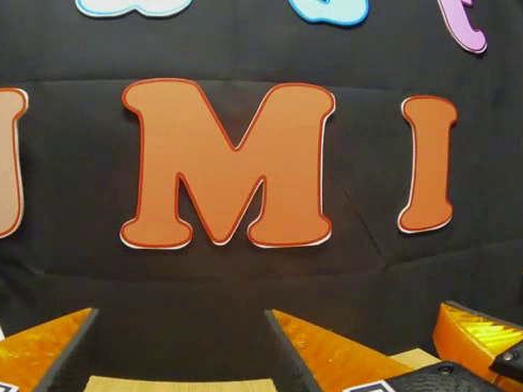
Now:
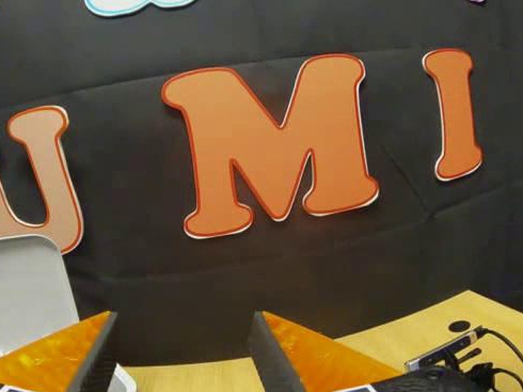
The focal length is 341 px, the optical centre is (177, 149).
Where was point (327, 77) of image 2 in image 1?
[293, 106]
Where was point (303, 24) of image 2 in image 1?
[281, 50]
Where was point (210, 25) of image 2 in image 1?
[188, 38]
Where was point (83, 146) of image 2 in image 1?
[40, 135]
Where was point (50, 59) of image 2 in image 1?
[32, 49]
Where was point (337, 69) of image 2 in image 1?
[306, 100]
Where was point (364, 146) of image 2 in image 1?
[322, 183]
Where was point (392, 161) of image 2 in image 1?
[351, 203]
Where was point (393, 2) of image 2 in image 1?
[382, 42]
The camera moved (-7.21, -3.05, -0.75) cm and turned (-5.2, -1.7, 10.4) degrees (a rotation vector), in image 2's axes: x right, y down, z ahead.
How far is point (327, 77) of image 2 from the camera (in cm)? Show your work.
In image 1: (293, 106)
Lens distortion: too large to triangulate
Estimated depth ≈ 57.0 cm
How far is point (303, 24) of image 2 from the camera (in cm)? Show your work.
In image 1: (281, 50)
Lens distortion: too large to triangulate
Estimated depth ≈ 57.8 cm
